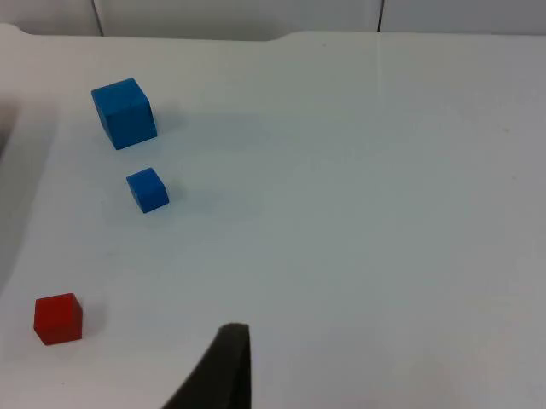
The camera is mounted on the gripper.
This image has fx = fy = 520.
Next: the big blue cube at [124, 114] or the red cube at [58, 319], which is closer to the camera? red cube
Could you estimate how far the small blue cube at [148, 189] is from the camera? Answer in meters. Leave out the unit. 0.507
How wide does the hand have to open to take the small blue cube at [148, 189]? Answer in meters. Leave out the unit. 0.032
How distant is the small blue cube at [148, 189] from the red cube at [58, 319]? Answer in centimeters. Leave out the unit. 15.1
